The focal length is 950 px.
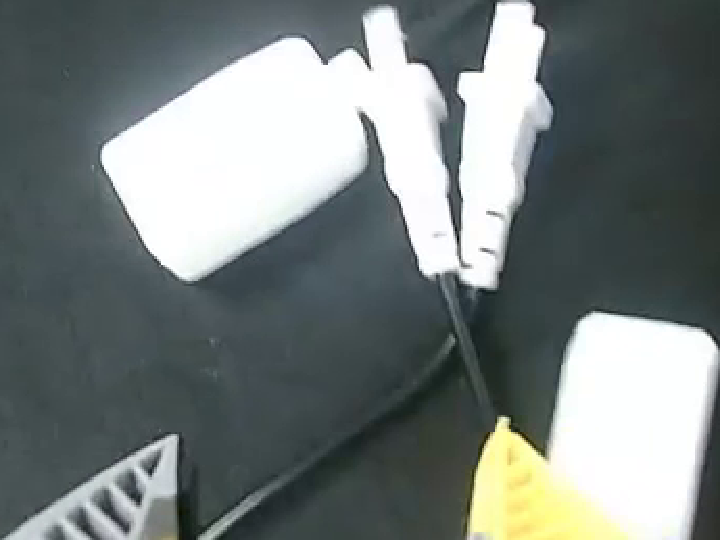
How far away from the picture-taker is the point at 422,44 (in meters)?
0.21

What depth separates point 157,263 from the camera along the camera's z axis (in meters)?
0.20

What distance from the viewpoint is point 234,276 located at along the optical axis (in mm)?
201

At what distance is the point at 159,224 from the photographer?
187mm

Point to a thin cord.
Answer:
(284,486)

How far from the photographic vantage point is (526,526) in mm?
113

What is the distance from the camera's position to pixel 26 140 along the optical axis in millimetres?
219

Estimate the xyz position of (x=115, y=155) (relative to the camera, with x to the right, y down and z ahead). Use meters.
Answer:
(-0.050, -0.024, 0.192)

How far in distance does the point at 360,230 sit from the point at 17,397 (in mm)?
83

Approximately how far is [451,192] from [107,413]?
0.09 meters

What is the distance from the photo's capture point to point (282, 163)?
18.8 centimetres

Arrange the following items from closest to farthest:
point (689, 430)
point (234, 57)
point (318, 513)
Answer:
1. point (689, 430)
2. point (318, 513)
3. point (234, 57)

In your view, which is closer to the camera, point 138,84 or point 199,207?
point 199,207

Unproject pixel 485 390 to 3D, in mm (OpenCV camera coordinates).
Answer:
(24, 23, 184)

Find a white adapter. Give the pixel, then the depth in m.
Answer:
[228, 153], 0.187 m

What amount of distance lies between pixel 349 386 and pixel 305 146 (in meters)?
0.05

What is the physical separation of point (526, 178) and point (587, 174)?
11mm

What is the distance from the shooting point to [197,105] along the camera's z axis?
192 mm

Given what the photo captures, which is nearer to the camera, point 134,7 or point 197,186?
point 197,186
